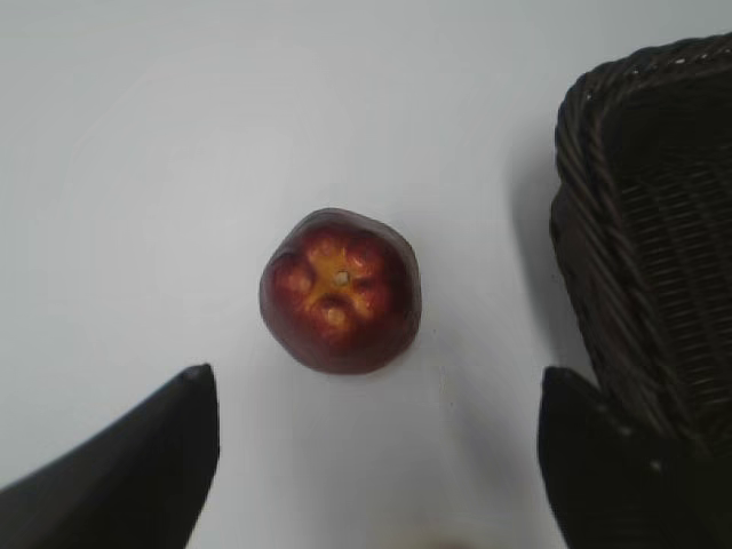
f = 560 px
closer to camera: the apple located at column 340, row 292 or the black basket located at column 641, row 229?
apple
Judging by the image, how wide do you think the apple located at column 340, row 292 is, in m? Round it.
0.06
